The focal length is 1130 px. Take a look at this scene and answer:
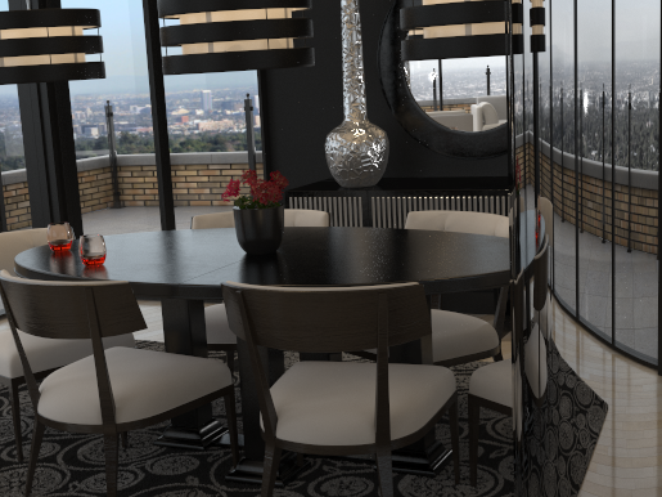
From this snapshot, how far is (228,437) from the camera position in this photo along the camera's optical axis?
435cm

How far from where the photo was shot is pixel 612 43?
312 mm

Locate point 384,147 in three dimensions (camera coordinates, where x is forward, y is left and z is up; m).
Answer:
(6.03, -0.28, 0.53)

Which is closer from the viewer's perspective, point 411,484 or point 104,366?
point 104,366

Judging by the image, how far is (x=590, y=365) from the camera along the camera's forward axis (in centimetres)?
34

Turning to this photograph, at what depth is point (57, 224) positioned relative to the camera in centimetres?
443

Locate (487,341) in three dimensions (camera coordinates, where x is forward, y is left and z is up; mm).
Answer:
(4304, -592, -354)

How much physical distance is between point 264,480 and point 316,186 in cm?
297

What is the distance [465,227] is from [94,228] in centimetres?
346

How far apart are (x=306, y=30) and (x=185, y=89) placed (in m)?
3.09

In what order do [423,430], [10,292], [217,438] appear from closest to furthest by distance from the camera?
1. [423,430]
2. [10,292]
3. [217,438]

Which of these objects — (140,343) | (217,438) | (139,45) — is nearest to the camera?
(217,438)

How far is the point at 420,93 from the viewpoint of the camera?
6.29 metres

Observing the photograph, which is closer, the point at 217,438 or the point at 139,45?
the point at 217,438

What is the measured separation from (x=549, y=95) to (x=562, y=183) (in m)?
0.03

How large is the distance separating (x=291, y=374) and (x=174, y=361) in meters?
0.46

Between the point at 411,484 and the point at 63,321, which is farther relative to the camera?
the point at 411,484

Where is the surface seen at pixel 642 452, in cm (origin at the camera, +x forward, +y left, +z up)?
(31, -9, -6)

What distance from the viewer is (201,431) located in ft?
14.1

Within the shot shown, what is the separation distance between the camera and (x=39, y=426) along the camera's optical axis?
12.6 feet

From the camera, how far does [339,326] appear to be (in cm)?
324

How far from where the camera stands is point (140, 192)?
7.15 m

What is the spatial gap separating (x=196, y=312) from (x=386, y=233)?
790 millimetres
